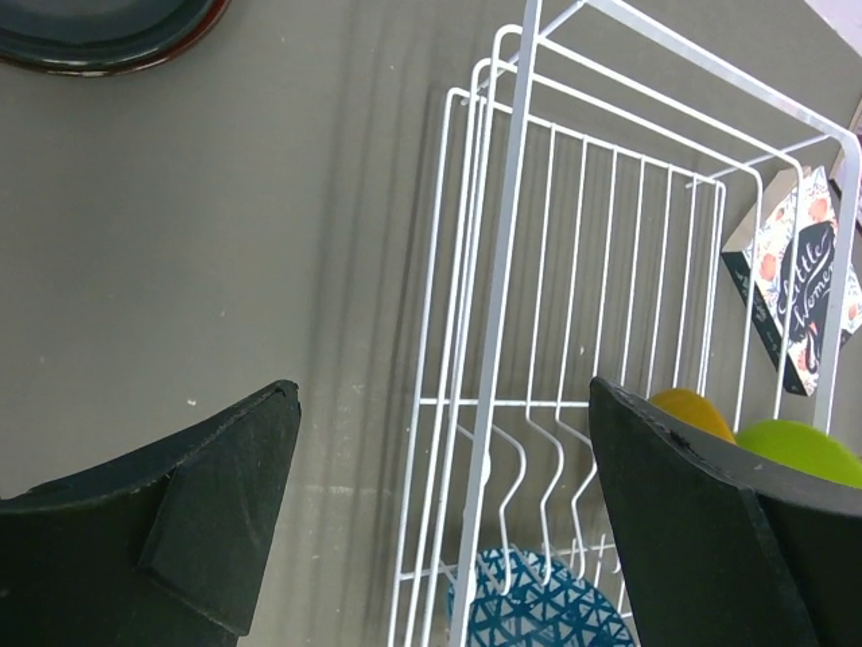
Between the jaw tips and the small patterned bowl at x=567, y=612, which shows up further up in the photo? the jaw tips
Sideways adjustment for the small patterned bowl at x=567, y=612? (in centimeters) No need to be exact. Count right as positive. +8
